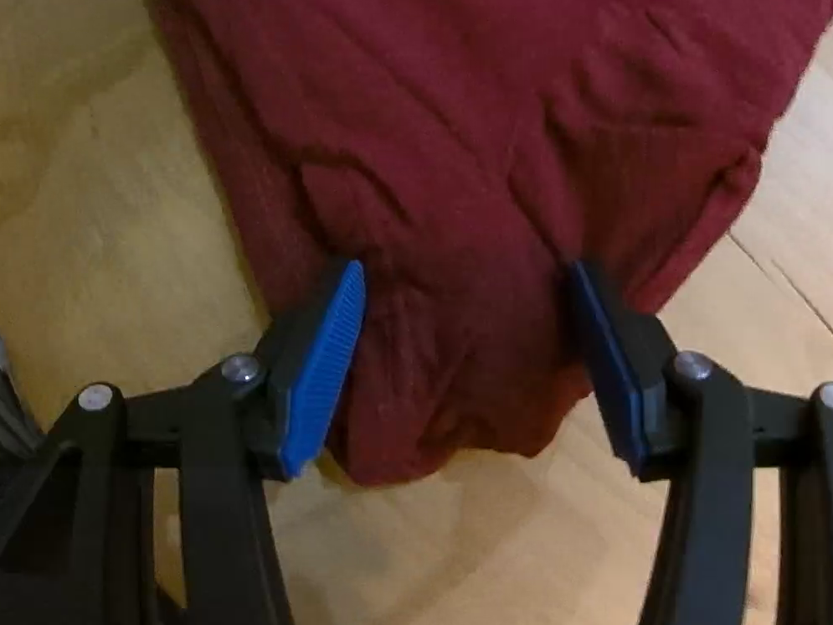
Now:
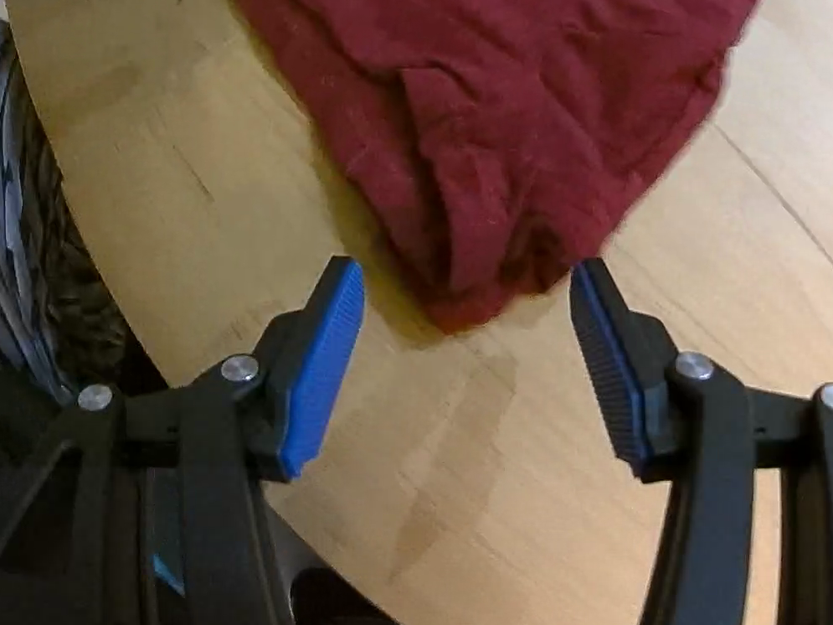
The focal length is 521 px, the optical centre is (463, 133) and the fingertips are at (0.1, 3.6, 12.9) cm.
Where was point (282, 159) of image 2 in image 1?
[199, 276]
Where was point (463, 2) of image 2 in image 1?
[411, 59]
